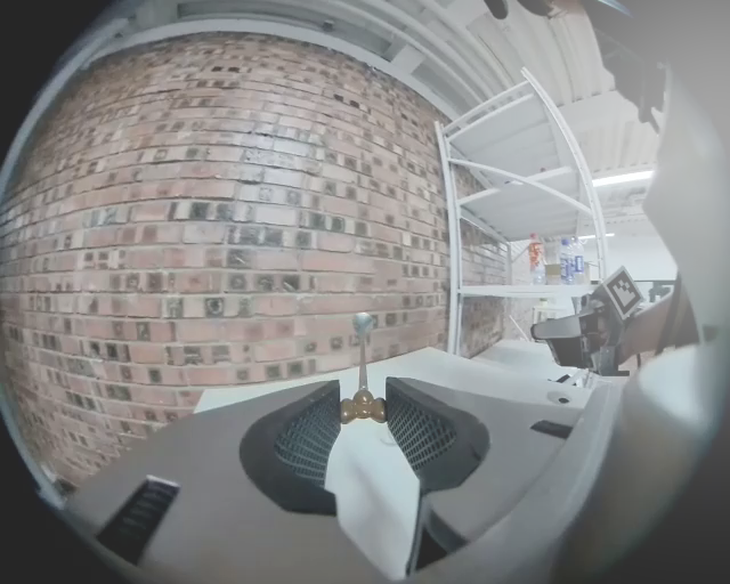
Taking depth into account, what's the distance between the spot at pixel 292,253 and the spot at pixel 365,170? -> 15.8 inches
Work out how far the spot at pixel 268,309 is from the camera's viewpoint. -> 15.7 inches
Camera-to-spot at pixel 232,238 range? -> 13.9 inches
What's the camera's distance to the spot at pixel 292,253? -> 17.0 inches
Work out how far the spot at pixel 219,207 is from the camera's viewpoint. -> 13.0 inches
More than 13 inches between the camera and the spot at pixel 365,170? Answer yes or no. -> yes
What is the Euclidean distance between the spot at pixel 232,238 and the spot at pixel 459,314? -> 34.1 inches
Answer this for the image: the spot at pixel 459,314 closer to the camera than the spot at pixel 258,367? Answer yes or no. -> no
